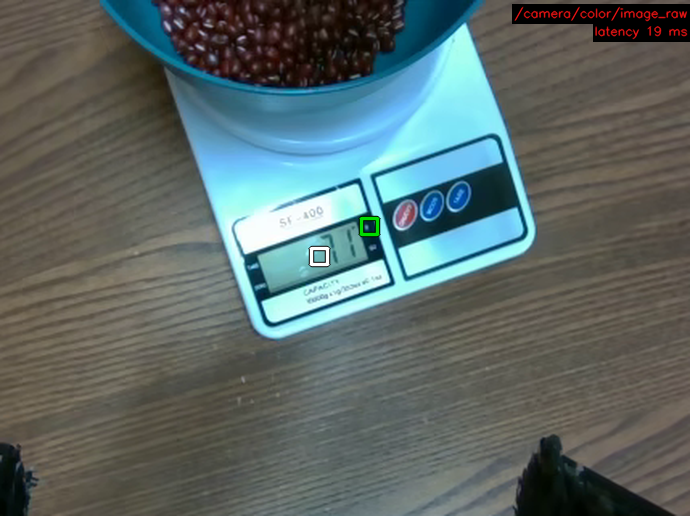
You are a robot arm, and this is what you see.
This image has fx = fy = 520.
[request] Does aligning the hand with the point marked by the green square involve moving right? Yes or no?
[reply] yes
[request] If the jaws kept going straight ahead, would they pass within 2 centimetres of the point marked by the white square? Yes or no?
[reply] no
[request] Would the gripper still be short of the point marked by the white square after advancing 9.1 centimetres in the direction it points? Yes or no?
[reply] yes
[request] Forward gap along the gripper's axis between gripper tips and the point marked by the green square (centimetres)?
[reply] 17.7
